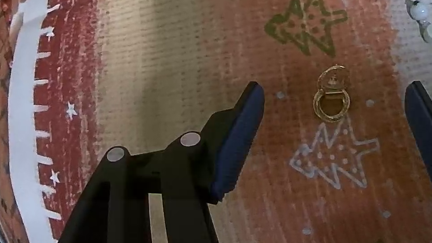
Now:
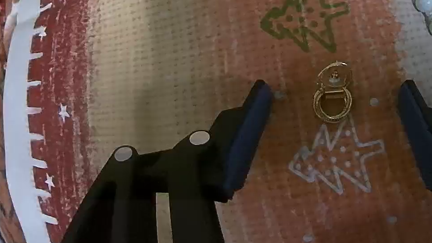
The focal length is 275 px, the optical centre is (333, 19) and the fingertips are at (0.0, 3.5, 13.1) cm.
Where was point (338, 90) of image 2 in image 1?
[336, 92]
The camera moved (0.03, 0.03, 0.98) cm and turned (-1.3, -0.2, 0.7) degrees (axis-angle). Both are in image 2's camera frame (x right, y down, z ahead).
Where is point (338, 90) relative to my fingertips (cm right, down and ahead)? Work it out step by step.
Match in image 1: (336, 92)
Lens distortion: small
With the camera's turn undone = (336, 92) rotated by (1.3, 0.2, -0.7) degrees = (338, 85)
Parallax in y = 85 - 90 = -5 px, too small to triangulate
Depth by eye ≈ 12.2 cm
Right of the camera = (x - centre x) * depth / focal length = (338 - 333) * 12.2 / 275 = 0.2 cm
Down from the camera = (y - centre y) * depth / focal length = (90 - 19) * 12.2 / 275 = 3.1 cm
From the fingertips = (right, down, depth) - fingertips = (0.2, 3.1, 12.2) - (0.0, 3.5, 13.1) = (0.2, -0.4, -0.9) cm
Between the fingers? yes
